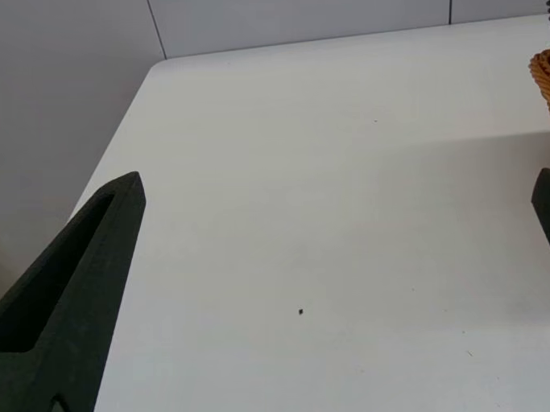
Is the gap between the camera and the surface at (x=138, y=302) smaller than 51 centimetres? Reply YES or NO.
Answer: YES.
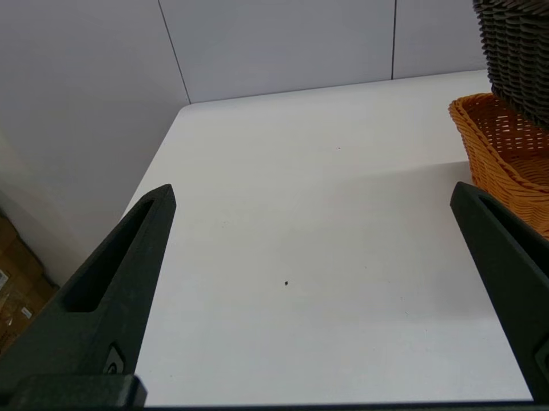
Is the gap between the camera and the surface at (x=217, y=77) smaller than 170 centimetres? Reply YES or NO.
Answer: YES.
